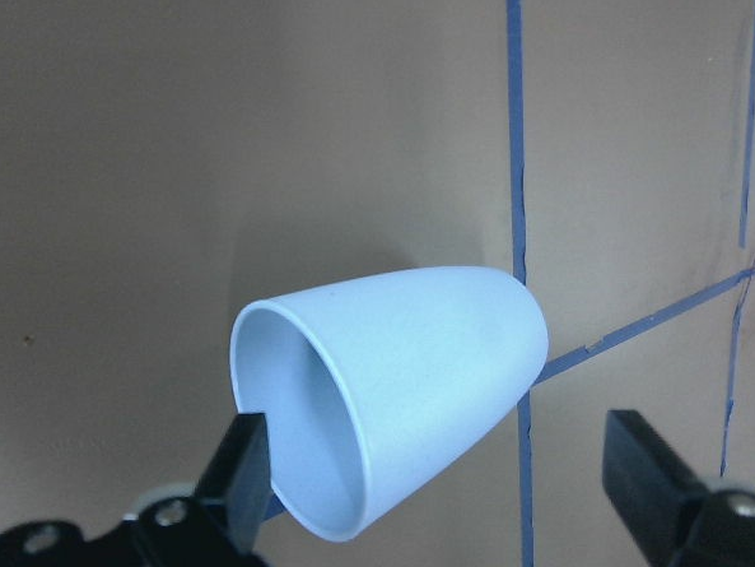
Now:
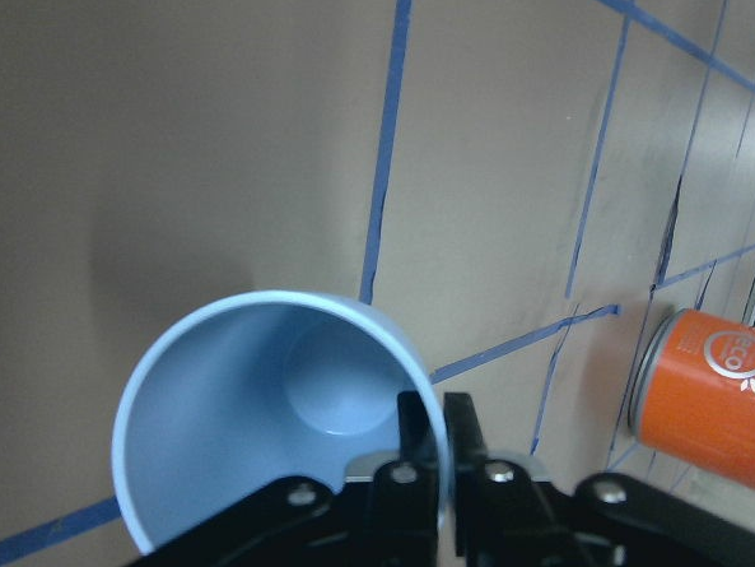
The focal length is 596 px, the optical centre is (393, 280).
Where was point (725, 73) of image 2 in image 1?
out of view
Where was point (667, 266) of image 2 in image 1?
out of view
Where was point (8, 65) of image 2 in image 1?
[205, 125]
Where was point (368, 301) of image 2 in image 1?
[523, 277]
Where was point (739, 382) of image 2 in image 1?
out of view
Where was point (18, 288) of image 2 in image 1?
[235, 297]
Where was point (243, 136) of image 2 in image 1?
[387, 144]
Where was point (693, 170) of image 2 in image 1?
out of view
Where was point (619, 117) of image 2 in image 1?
out of view
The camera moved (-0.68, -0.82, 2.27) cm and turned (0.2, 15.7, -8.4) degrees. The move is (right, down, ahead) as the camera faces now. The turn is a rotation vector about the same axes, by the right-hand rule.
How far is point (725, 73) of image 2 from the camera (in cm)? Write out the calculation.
Same point in image 1: out of view, so can't triangulate
Depth ≈ 63.8 cm
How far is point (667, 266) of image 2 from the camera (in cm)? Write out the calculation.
Same point in image 1: out of view, so can't triangulate
Depth ≈ 67.8 cm
